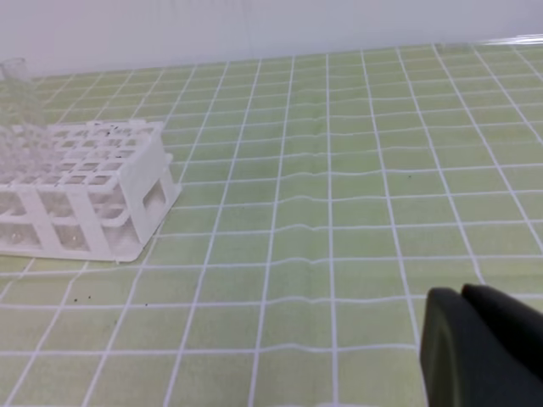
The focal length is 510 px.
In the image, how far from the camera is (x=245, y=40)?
0.749m

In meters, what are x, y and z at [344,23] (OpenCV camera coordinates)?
(0.114, -0.268, 0.716)

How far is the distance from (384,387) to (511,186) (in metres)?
0.227

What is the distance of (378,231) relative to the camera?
1.288 ft

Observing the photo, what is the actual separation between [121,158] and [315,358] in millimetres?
208

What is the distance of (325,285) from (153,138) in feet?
0.604

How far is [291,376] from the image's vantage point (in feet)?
0.963

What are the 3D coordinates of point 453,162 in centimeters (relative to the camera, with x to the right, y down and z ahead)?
(16.9, -4.9, 46.0)

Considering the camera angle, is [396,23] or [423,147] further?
[396,23]

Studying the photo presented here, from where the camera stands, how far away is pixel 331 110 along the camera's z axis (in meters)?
0.581

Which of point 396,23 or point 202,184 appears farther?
point 396,23

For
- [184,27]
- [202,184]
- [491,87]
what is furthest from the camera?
[184,27]

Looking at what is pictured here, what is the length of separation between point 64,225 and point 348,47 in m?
0.495

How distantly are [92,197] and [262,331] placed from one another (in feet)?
0.530

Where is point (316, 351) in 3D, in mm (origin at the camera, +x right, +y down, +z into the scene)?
(32, 79, 306)

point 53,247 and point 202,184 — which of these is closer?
point 53,247

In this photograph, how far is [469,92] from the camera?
22.61 inches

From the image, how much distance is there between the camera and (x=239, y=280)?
365 mm

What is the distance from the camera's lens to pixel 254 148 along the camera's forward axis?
0.529 metres

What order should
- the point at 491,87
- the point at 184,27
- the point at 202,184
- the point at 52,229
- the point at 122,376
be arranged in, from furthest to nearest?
the point at 184,27, the point at 491,87, the point at 202,184, the point at 52,229, the point at 122,376

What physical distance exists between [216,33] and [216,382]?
58.1 centimetres

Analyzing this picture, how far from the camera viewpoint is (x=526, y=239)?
364 millimetres

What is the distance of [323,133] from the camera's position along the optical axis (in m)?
0.537
